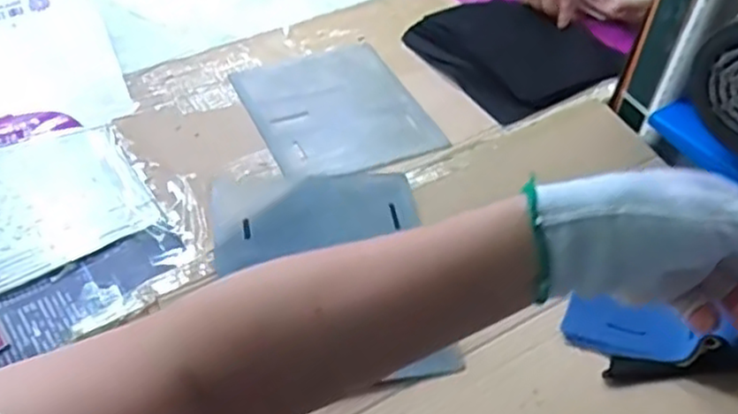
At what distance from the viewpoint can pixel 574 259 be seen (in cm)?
33.0

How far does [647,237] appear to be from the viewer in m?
0.317

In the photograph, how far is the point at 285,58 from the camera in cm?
90.0

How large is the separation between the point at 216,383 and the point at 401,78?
0.629 meters

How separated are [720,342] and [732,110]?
0.219m

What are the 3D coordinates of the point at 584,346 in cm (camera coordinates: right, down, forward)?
(18.2, 11.8, 59.3)

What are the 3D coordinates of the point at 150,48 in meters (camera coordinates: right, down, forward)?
(-0.296, -0.214, 0.929)

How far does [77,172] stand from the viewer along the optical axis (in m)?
0.718

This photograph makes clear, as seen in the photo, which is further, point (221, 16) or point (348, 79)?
point (221, 16)

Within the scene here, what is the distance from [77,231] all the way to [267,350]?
1.401 ft

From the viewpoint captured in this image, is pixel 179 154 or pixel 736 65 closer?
pixel 736 65

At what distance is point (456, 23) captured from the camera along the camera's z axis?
97.6 cm

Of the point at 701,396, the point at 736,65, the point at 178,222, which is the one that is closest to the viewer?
the point at 701,396

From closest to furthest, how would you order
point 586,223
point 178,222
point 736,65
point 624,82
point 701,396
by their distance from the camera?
point 586,223 < point 701,396 < point 736,65 < point 178,222 < point 624,82

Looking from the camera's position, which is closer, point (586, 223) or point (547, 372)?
point (586, 223)

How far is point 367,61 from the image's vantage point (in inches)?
35.51

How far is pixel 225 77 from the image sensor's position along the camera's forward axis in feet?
2.835

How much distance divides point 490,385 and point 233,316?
1.014 ft

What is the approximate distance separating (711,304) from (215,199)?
47.7 centimetres

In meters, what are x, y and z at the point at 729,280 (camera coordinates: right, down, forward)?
(0.185, 0.037, 0.360)

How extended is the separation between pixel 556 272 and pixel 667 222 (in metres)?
0.055

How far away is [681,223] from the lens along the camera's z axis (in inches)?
12.26

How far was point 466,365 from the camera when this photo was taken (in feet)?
1.934
